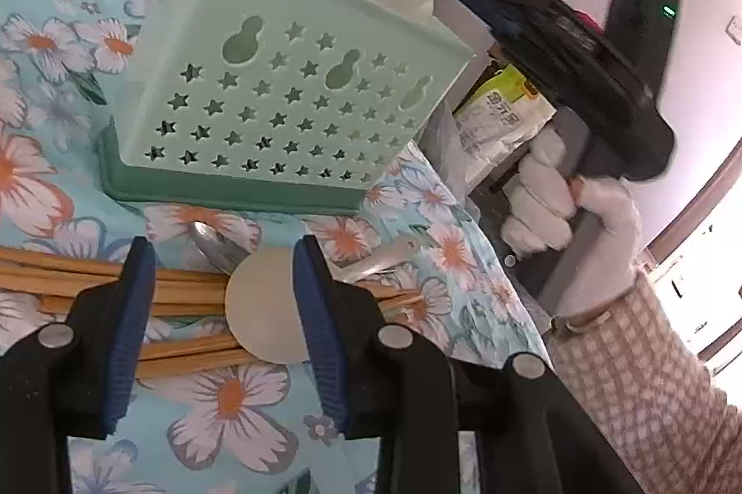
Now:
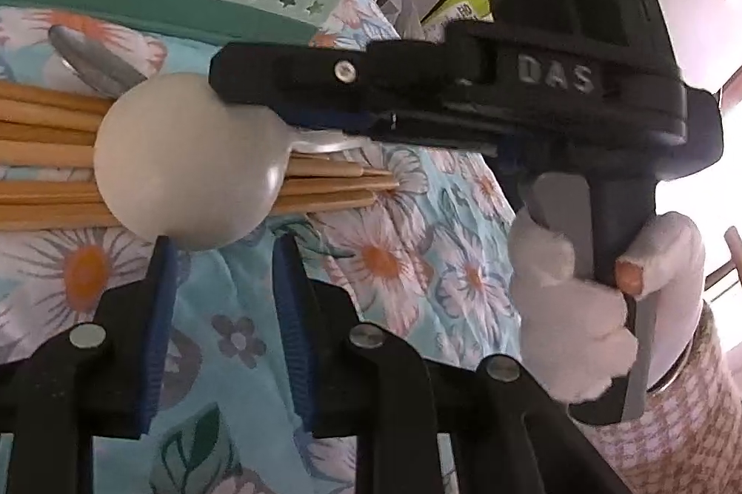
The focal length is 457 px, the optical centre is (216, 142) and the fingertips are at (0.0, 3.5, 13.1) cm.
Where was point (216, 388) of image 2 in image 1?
[307, 460]
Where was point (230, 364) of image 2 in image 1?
[316, 444]
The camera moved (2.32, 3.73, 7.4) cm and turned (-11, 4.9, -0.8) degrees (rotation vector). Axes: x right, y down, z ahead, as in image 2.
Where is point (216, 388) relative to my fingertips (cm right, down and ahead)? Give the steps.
In image 1: (307, 460)
Lens distortion: too large to triangulate
Depth by eye ≈ 11.2 cm
Right of the camera ≈ 0.0 cm
Down from the camera ≈ 6.7 cm
From the fingertips = (right, down, depth) - fingertips = (0.0, 6.7, 11.2) - (0.0, 3.5, 13.1) = (0.0, 3.2, -1.9) cm
Is that point where the fingertips would close? no
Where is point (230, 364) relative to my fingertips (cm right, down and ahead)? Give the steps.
In image 1: (316, 444)
Lens distortion: too large to triangulate
Depth by eye ≈ 11.9 cm
Right of the camera ≈ 0.4 cm
Down from the camera ≈ 6.3 cm
From the fingertips = (right, down, depth) - fingertips = (0.4, 6.3, 11.9) - (0.0, 3.5, 13.1) = (0.4, 2.8, -1.2) cm
Is that point where the fingertips would close? no
